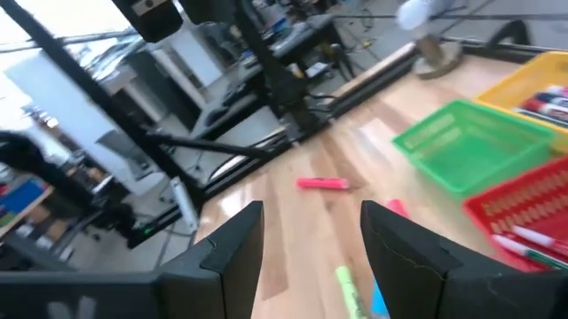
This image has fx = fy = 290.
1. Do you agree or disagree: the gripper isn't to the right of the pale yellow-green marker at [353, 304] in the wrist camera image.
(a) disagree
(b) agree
b
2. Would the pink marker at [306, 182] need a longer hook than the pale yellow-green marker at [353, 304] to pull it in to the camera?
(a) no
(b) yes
b
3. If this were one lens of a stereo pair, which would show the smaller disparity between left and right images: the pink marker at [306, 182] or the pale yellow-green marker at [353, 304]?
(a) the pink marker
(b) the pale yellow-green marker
a
